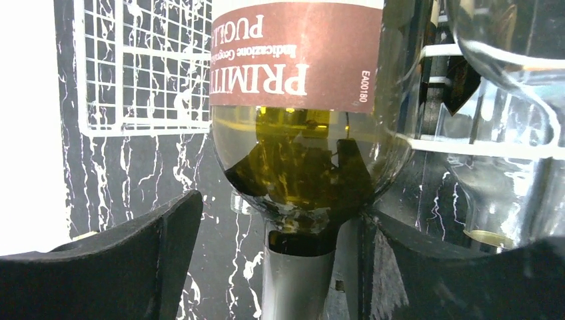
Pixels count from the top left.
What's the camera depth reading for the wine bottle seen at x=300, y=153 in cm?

roughly 8.4 centimeters

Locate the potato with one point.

I'd need a view that shows the potato, and this one doesn't.

